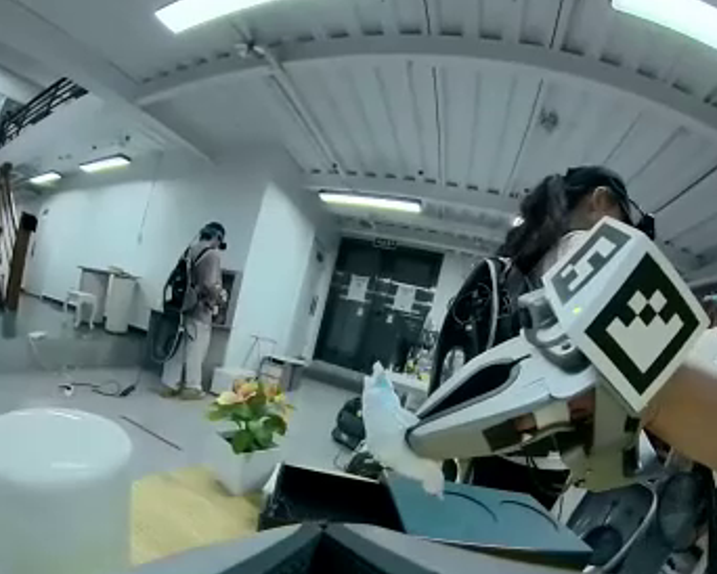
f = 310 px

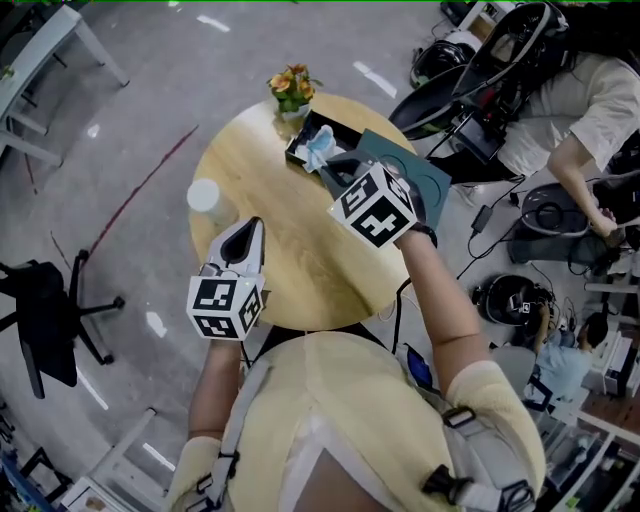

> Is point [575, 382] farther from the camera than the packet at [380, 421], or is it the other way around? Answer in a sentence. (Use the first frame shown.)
The packet at [380, 421] sits farther back.
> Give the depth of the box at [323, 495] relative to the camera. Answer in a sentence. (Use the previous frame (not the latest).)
It's roughly 13.6 inches from the lens.
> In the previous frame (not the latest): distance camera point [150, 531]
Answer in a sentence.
The camera is 7.8 inches from point [150, 531].
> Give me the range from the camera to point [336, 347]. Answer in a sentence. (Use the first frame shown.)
That's 181.0 inches.
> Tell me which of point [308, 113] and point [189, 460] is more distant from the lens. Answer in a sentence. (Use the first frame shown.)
My answer is point [308, 113].
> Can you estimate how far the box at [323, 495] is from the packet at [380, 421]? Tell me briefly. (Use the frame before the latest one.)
~8.8 inches
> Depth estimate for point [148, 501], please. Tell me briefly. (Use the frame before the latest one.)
Roughly 9.5 inches from the viewpoint.
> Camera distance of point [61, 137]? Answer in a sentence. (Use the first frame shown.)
The depth is 132.2 inches.
